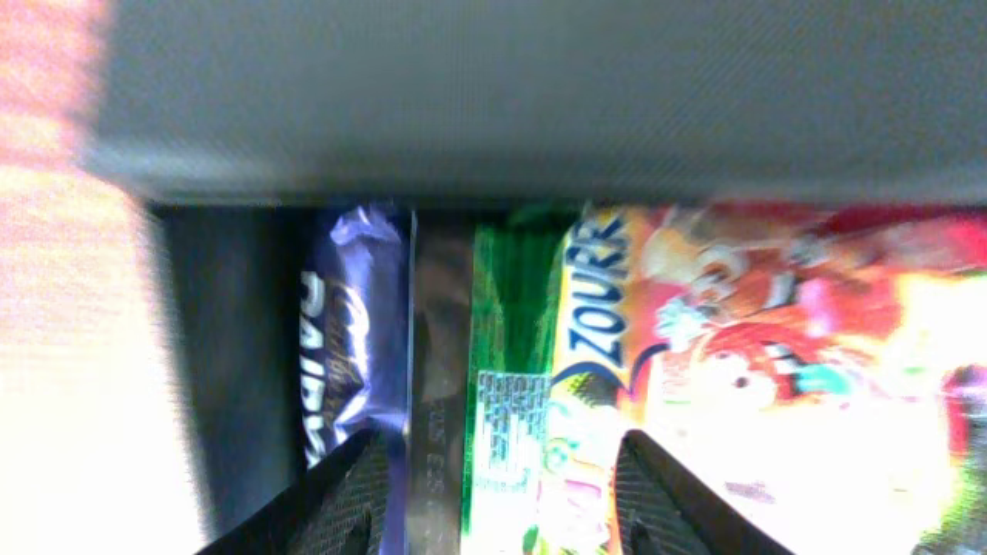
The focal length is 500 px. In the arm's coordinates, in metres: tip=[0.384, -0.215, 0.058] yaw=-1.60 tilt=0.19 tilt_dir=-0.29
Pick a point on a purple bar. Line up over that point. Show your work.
Purple bar: pixel (347, 339)
Where the gripper would land: (491, 424)
Offset right in the picture ≈ -0.030 m
Offset up in the picture ≈ 0.018 m
Picture right, in the arm's axes = (cos(yaw), sin(yaw)) = (cos(-1.60), sin(-1.60)) = (-0.029, -1.000)
Picture up, in the arm's axes = (-sin(yaw), cos(yaw)) = (1.000, -0.029)
Move = offset right × picture right + offset up × picture up = -0.030 × (-0.029, -1.000) + 0.018 × (1.000, -0.029) = (0.019, 0.029) m
Goal = tip + move = (0.384, -0.215) + (0.019, 0.029) = (0.403, -0.186) m
Distance to move = √(0.019² + 0.029²) = 0.035 m
Already lined up (within 0.02 m)? 0.035 ≥ 0.02, so no
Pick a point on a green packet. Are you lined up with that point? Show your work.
Green packet: pixel (517, 384)
Where the gripper would land: (491, 424)
Offset right in the picture ≈ 0.005 m
Offset up in the picture ≈ 0.008 m
Picture right, in the arm's axes = (cos(yaw), sin(yaw)) = (cos(-1.60), sin(-1.60)) = (-0.029, -1.000)
Picture up, in the arm's axes = (-sin(yaw), cos(yaw)) = (1.000, -0.029)
Move = offset right × picture right + offset up × picture up = 0.005 × (-0.029, -1.000) + 0.008 × (1.000, -0.029) = (0.008, -0.005) m
Goal = tip + move = (0.384, -0.215) + (0.008, -0.005) = (0.392, -0.220) m
Distance to move = √(0.008² + (-0.005)²) = 0.009 m
Lined up (within 0.02 m)? 0.009 < 0.02, so yes
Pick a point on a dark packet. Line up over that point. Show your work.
Dark packet: pixel (437, 384)
Where the gripper would land: (491, 424)
Offset right in the picture ≈ -0.011 m
Offset up in the picture ≈ 0.010 m
Picture right, in the arm's axes = (cos(yaw), sin(yaw)) = (cos(-1.60), sin(-1.60)) = (-0.029, -1.000)
Picture up, in the arm's axes = (-sin(yaw), cos(yaw)) = (1.000, -0.029)
Move = offset right × picture right + offset up × picture up = -0.011 × (-0.029, -1.000) + 0.010 × (1.000, -0.029) = (0.010, 0.011) m
Goal = tip + move = (0.384, -0.215) + (0.010, 0.011) = (0.394, -0.204) m
Distance to move = √(0.010² + 0.011²) = 0.015 m
Already lined up (within 0.02 m)? 0.015 < 0.02, so yes
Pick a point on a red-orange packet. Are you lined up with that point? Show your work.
Red-orange packet: pixel (771, 355)
Where the gripper would land: (491, 424)
Offset right in the picture ≈ 0.058 m
Offset up in the picture ≈ 0.016 m
Picture right, in the arm's axes = (cos(yaw), sin(yaw)) = (cos(-1.60), sin(-1.60)) = (-0.029, -1.000)
Picture up, in the arm's axes = (-sin(yaw), cos(yaw)) = (1.000, -0.029)
Move = offset right × picture right + offset up × picture up = 0.058 × (-0.029, -1.000) + 0.016 × (1.000, -0.029) = (0.014, -0.058) m
Goal = tip + move = (0.384, -0.215) + (0.014, -0.058) = (0.398, -0.273) m
Distance to move = √(0.014² + (-0.058)²) = 0.060 m
Lined up (within 0.02 m)? 0.060 ≥ 0.02, so no
